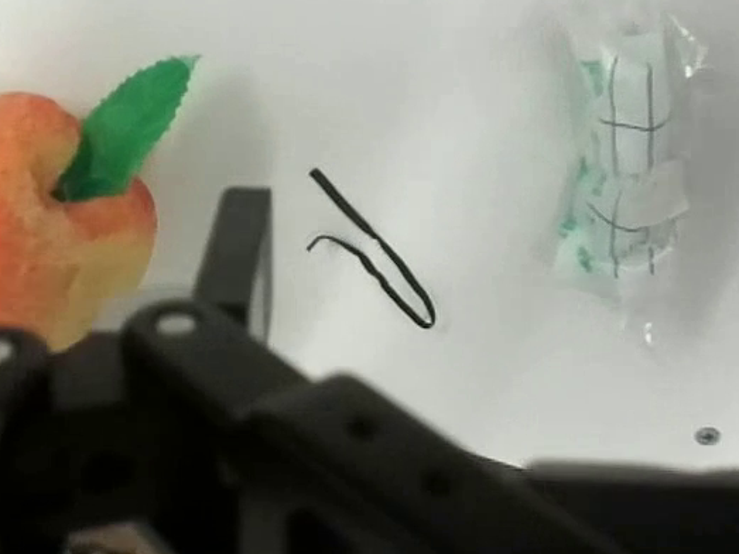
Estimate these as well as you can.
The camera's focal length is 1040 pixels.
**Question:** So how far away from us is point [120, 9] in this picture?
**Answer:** Roughly 25.2 centimetres

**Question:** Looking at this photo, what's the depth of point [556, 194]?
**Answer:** Roughly 27.7 centimetres

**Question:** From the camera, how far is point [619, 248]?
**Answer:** Roughly 28.6 centimetres

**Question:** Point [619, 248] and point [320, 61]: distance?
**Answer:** Roughly 9.6 centimetres

